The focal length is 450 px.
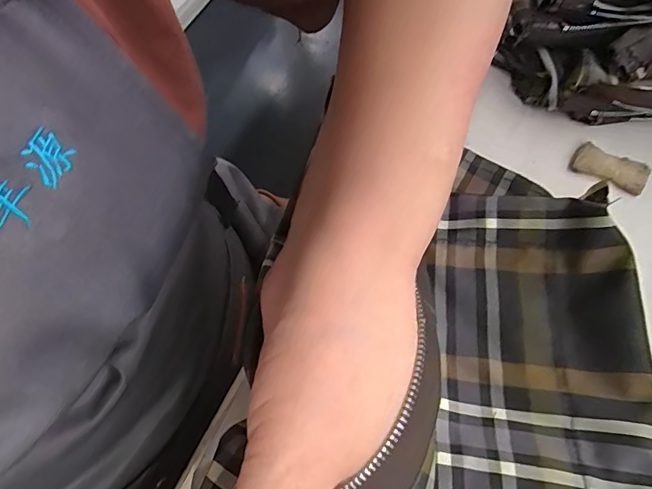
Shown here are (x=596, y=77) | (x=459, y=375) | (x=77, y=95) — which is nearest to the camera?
(x=77, y=95)

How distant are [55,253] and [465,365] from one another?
0.213m

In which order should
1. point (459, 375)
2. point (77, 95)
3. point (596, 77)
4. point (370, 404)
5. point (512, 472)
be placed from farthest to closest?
point (596, 77)
point (459, 375)
point (512, 472)
point (77, 95)
point (370, 404)

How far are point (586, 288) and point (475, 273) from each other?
0.188 feet

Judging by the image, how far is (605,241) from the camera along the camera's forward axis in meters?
0.268

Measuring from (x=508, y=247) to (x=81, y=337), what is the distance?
240 mm

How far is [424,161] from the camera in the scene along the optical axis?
15.5cm

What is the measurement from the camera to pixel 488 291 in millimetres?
280

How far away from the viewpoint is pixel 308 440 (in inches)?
4.89

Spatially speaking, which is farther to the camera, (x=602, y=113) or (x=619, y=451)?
(x=602, y=113)

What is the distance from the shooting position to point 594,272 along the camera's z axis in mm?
269

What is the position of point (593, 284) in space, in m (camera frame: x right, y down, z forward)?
(0.148, 0.022, 0.267)

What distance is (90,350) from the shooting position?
0.591 ft

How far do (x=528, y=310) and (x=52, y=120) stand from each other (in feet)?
0.845

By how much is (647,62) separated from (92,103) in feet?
1.227

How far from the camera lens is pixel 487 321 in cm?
27.1

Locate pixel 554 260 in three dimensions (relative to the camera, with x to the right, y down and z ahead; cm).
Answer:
(13.2, 0.9, 27.6)

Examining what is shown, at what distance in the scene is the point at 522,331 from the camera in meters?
0.266

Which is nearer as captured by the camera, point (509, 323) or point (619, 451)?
point (619, 451)

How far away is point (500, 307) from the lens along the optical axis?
0.905 feet

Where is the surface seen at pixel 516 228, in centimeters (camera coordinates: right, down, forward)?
(11.4, -0.9, 28.4)

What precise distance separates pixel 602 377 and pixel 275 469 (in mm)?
199

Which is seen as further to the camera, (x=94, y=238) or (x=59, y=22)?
(x=94, y=238)
